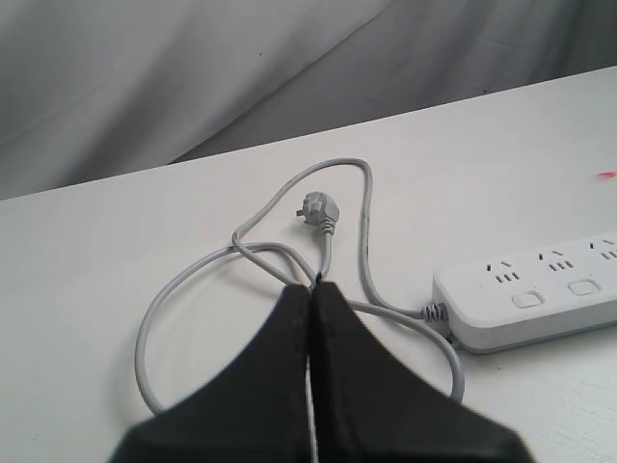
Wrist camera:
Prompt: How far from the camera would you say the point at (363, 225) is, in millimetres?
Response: 477mm.

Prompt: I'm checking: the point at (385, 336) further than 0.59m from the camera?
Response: No

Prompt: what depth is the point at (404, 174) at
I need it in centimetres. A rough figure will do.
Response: Roughly 57cm from the viewpoint.

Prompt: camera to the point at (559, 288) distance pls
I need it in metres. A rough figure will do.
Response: I'd say 0.33m.

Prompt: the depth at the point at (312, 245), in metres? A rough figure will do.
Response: The camera is 0.46m from the point at (312, 245).

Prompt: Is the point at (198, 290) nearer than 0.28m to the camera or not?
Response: No

